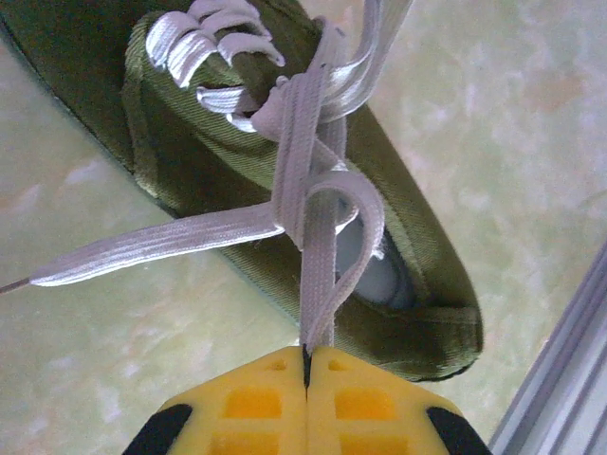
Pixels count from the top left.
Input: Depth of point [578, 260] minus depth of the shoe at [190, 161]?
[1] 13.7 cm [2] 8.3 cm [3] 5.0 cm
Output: 1
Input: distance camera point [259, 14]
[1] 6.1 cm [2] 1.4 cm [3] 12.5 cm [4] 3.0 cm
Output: 3
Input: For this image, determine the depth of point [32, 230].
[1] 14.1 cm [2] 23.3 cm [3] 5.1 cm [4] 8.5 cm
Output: 1
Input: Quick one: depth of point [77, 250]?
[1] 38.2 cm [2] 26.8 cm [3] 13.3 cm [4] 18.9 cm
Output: 3
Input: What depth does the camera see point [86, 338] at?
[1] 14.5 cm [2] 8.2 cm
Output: 1
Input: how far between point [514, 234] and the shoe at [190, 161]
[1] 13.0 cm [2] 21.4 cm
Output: 2
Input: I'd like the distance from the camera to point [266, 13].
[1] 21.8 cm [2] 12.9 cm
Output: 2
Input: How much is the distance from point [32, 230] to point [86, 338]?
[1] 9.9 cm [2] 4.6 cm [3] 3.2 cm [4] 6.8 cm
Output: 2
